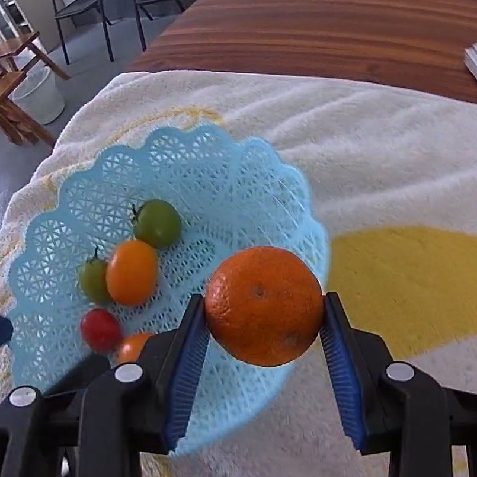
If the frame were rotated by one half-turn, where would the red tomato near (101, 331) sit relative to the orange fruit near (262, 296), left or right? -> right
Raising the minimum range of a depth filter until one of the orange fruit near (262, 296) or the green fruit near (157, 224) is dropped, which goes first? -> the orange fruit
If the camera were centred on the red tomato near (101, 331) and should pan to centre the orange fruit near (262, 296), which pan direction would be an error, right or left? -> left
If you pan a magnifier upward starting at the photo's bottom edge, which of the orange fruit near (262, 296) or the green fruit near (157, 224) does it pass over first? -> the orange fruit
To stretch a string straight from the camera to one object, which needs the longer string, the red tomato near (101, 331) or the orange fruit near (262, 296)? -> the red tomato
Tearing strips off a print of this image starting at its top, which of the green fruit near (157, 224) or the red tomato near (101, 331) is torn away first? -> the green fruit
